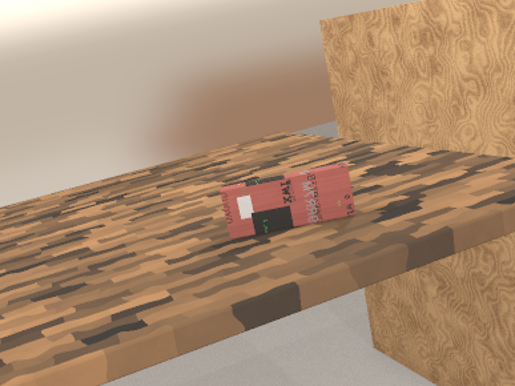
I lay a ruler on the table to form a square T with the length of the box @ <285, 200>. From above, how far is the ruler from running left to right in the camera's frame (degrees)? 89
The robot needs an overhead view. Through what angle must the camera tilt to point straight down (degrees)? 77
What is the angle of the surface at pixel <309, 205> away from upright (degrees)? 0
